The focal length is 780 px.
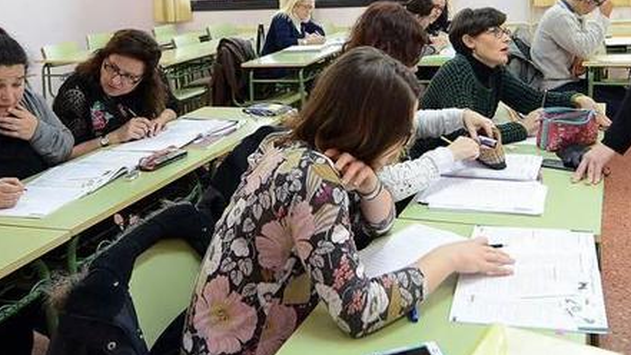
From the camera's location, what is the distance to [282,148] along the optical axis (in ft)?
4.65

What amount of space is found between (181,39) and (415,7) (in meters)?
2.29

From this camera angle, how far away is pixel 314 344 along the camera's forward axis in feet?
4.27

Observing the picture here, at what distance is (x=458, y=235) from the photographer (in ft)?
5.74

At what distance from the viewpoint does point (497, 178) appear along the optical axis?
2162mm

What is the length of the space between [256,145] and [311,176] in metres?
0.82

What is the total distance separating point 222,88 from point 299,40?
1403 mm

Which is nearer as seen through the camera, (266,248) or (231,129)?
(266,248)

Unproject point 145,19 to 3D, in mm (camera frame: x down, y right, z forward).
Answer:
(-1764, -1902, 8478)

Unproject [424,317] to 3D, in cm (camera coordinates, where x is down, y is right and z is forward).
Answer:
(24, 19, 139)

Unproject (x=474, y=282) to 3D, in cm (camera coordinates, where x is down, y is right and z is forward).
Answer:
(19, 29, 150)

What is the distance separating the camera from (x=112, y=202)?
2.12 meters

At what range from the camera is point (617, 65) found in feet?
15.6

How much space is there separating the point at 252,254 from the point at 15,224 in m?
0.91

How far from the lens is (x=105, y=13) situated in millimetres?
8190

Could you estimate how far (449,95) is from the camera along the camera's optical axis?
104 inches

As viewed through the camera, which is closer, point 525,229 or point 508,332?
point 508,332

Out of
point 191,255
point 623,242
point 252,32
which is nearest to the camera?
point 191,255

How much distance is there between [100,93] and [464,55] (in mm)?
1363

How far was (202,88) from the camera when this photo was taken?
6.22 metres

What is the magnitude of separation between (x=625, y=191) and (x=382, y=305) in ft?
11.5

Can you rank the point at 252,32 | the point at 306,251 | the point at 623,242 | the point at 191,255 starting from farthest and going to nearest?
the point at 252,32
the point at 623,242
the point at 191,255
the point at 306,251

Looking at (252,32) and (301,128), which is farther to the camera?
(252,32)
